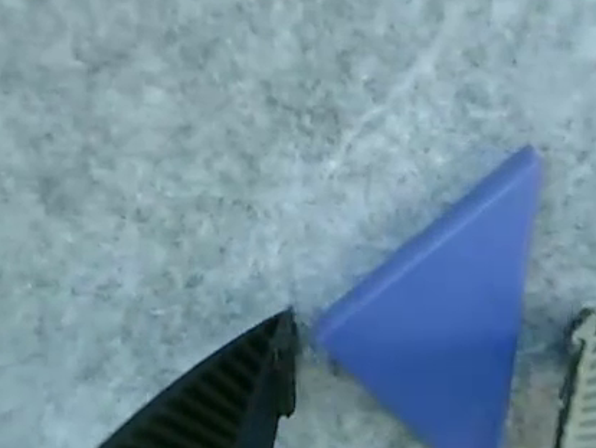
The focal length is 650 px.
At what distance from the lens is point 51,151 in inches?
4.34

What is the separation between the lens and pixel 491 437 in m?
0.117

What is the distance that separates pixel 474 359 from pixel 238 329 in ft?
0.140

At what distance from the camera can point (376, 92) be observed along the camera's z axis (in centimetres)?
10.2

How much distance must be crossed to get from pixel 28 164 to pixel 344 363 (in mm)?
63

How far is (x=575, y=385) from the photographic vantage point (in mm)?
97

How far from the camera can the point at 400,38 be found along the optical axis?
0.323 ft

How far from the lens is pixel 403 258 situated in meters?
0.108

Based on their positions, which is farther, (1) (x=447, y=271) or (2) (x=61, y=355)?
(2) (x=61, y=355)

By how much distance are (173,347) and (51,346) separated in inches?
0.91

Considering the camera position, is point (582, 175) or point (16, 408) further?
point (16, 408)

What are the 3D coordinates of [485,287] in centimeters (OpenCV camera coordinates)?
(3.1, 1.0, 10.5)

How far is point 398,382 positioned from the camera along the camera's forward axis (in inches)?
4.48

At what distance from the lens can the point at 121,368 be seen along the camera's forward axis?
12.5 cm

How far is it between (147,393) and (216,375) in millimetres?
28

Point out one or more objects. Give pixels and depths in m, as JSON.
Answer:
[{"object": "blue triangle", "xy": [439, 329], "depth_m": 0.109}]

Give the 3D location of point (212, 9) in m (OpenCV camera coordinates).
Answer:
(-0.013, -0.032, 0.099)
